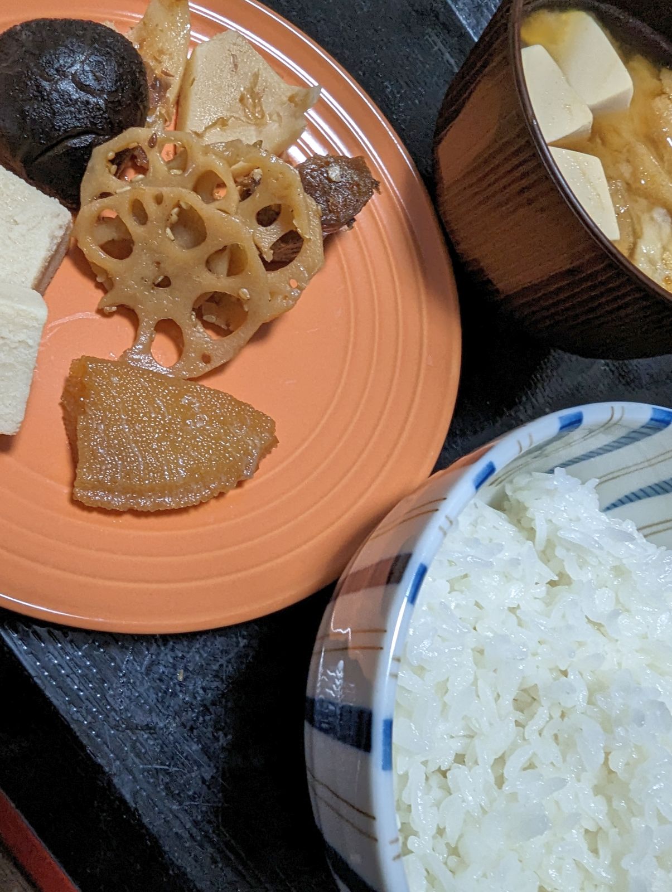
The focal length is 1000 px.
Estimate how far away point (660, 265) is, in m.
0.206
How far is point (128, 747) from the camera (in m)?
0.180
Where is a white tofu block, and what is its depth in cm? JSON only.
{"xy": [591, 63], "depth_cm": 20.8}
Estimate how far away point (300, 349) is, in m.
0.207
